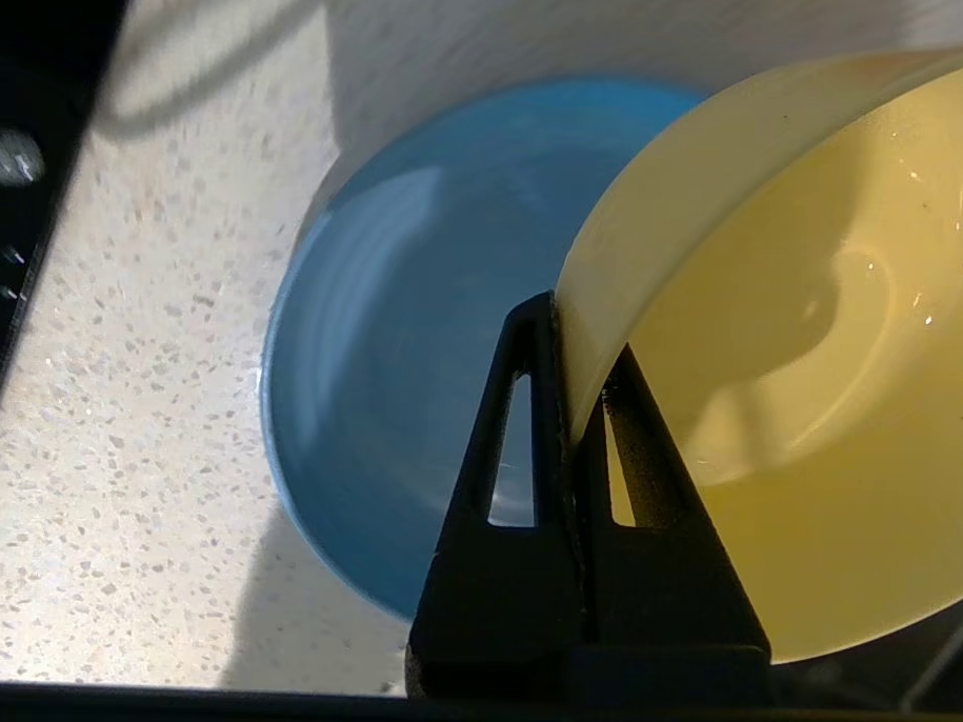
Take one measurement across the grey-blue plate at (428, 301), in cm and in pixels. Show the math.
True size ≈ 16.7 cm
Edge pixels: (300, 531), (552, 80)
Size in the image = √((552 − 300)² + (531 − 80)²) = 517 px
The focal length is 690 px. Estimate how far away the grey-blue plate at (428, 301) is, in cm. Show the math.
Depth = focal length × true size ÷ size in the image = 690 × 16.7 ÷ 517 = 22.3 cm
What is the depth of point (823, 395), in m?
0.16
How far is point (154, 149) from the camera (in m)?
0.20
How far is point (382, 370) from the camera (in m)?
0.23
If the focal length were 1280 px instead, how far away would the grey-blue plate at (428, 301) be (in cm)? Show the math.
Depth = focal length × true size ÷ size in the image = 1280 × 16.7 ÷ 517 = 41.3 cm
